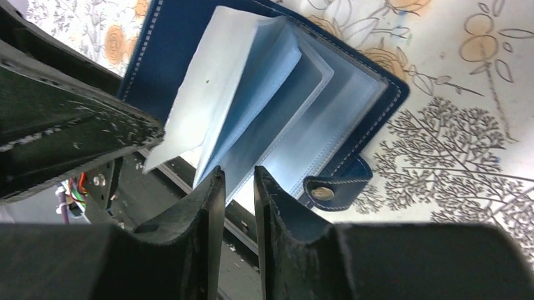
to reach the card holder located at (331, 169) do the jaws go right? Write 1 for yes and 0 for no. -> 1
